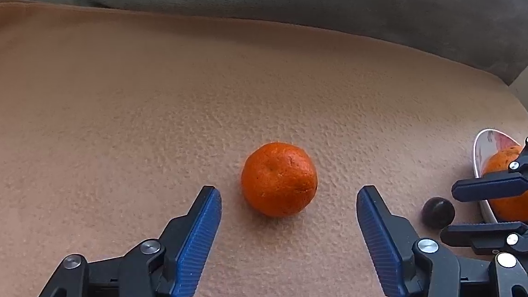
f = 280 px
1. In a left-right mirrored copy of the photo, which side of the mandarin at x=279, y=179 is the plum on, left or right?
Left.
2. If I put my fingers on the left side of the plum, from the camera's view, are they between the plum and the mandarin at x=279, y=179?
Yes.
